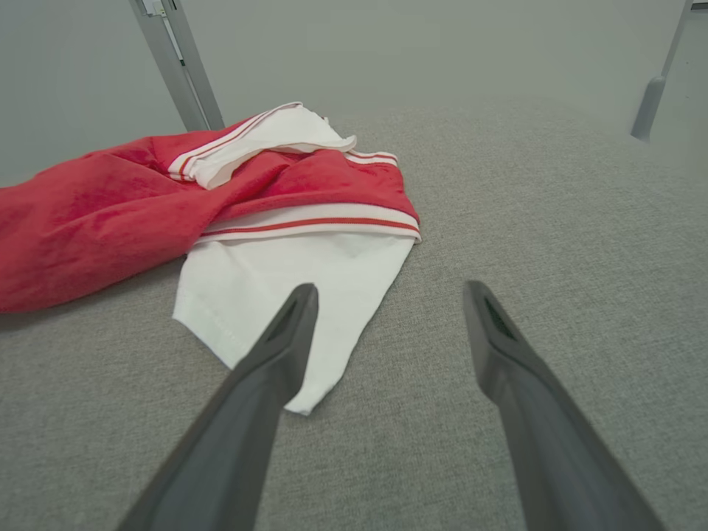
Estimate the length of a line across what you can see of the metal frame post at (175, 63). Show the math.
Actual size ≈ 7.5 cm
Endpoints: (159, 70), (198, 54)
Size in the image = √((198 − 159)² + (70 − 54)²) = 42 px
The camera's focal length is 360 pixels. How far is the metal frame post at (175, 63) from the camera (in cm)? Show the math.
Distance from the camera = focal length × actual size / size in the image = 360 × 7.5 / 42 = 64.3 cm
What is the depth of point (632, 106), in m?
0.852
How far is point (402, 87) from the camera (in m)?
0.737
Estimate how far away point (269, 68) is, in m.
0.674
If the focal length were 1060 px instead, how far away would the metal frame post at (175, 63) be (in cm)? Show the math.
Distance from the camera = focal length × actual size / size in the image = 1060 × 7.5 / 42 = 189.3 cm
